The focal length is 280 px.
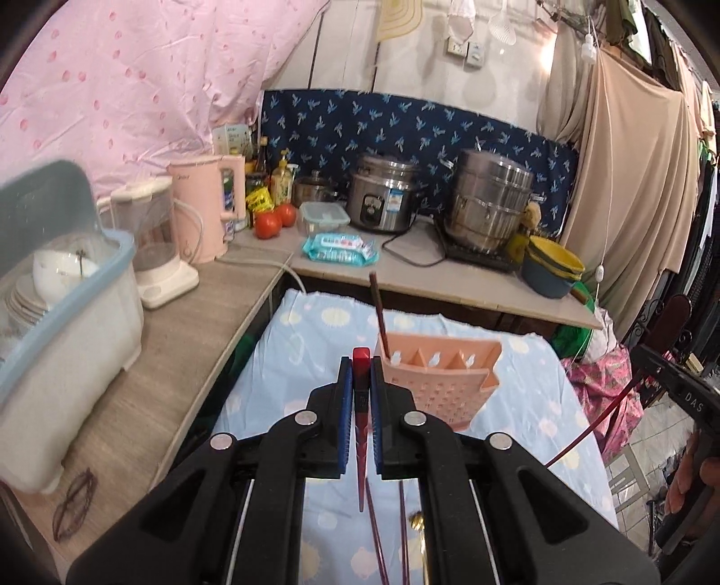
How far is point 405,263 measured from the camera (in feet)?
2.623

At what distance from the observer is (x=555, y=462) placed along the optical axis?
1.052ft

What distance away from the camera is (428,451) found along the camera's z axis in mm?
59

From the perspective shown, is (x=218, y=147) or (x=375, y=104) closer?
(x=218, y=147)

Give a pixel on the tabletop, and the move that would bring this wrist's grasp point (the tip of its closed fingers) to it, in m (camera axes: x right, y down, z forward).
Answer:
(270, 383), offset (-0.141, 0.108, 0.271)

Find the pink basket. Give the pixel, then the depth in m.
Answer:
(439, 374), 0.293 m

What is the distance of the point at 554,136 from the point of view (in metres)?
0.902

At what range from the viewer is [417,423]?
7.1 centimetres

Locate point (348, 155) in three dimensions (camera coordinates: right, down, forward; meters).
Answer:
(-0.053, -0.585, 1.084)

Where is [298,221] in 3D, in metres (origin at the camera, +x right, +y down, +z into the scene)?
(-0.217, -0.244, 0.928)

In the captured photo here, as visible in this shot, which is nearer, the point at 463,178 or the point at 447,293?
the point at 447,293

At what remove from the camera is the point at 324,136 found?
1.042m

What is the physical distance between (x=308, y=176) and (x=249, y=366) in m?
0.882

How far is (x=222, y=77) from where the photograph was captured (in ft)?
2.104

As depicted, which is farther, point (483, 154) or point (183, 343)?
point (483, 154)

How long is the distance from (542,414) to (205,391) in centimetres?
58.6

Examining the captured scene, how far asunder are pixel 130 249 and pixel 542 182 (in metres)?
1.379

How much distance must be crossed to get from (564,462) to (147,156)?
1118 mm

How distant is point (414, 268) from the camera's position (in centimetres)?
77.8
